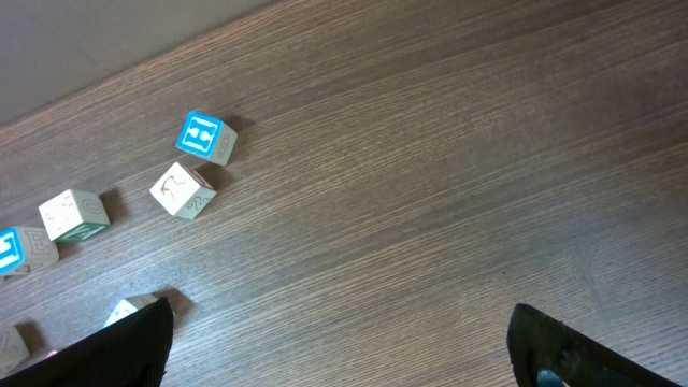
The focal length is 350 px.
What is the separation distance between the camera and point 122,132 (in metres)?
0.307

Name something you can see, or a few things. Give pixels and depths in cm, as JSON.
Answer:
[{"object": "white cube", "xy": [183, 189], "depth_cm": 25.9}]

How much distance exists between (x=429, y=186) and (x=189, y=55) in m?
0.241

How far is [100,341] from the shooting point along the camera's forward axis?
0.227ft

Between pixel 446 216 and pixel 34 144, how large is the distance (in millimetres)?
367

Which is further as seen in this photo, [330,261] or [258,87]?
[258,87]

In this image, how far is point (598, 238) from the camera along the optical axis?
0.830 feet

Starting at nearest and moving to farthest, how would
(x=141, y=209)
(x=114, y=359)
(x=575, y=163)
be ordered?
(x=114, y=359), (x=575, y=163), (x=141, y=209)

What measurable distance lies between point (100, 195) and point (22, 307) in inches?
4.40

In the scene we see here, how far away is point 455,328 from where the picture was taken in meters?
0.253

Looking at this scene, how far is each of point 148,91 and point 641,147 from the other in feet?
1.333

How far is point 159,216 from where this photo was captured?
0.290m

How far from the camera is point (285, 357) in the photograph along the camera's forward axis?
10.29 inches

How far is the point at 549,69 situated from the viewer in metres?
0.277

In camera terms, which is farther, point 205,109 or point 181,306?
point 205,109

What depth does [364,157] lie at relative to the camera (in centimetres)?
28.1

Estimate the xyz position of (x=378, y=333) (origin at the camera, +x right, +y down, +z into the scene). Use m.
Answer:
(0.028, 0.105, 0.257)

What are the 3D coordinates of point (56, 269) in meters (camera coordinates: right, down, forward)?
(-0.240, 0.065, 0.292)
